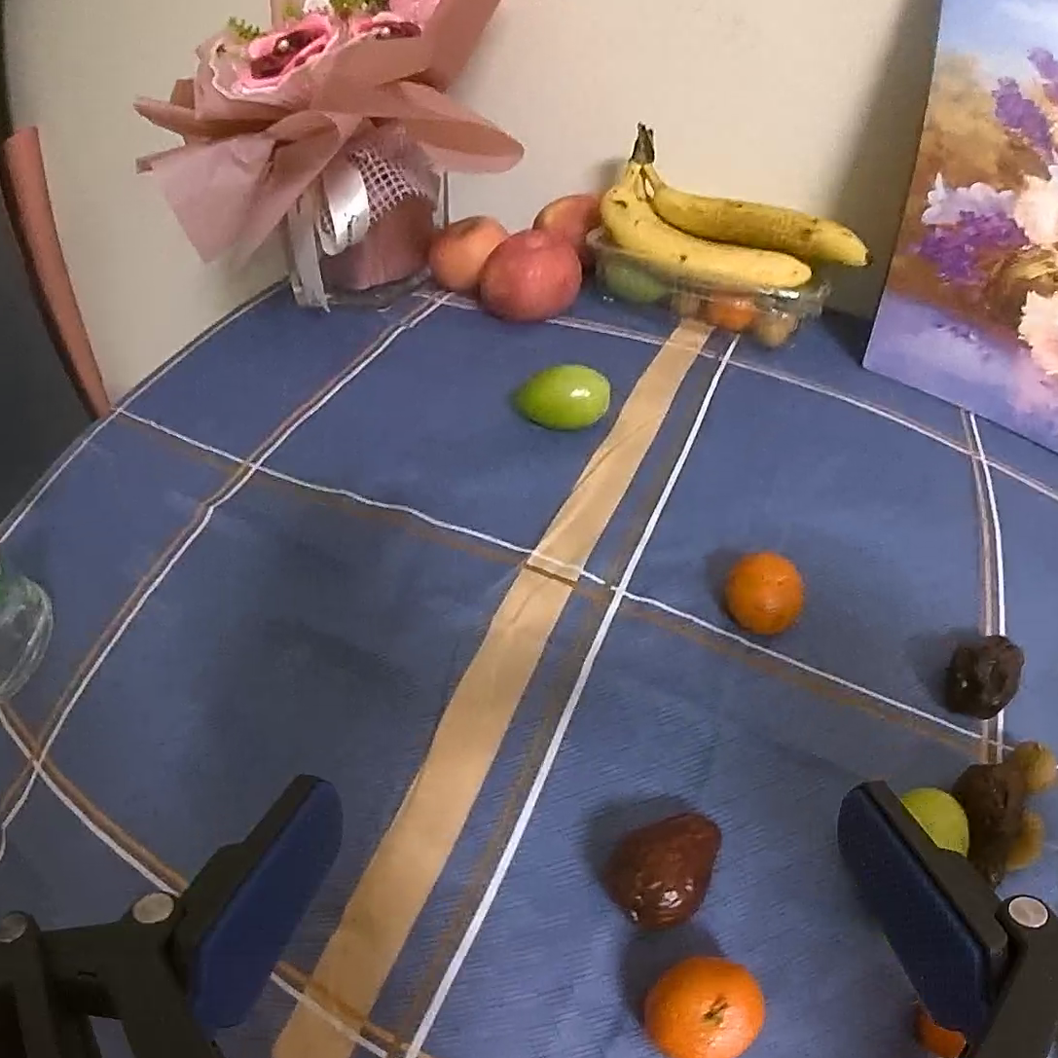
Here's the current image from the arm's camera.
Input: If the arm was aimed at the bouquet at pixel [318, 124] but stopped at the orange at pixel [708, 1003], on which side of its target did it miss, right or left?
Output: right
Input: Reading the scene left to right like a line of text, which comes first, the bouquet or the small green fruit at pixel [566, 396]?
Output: the bouquet
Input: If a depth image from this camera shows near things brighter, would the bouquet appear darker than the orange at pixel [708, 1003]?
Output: yes
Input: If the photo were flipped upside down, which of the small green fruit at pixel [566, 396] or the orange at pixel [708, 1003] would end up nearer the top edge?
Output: the orange
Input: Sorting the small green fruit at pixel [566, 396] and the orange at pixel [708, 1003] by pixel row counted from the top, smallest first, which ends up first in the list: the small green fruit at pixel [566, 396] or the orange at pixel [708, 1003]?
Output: the small green fruit
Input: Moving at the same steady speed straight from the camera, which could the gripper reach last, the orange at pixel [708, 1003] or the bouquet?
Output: the bouquet
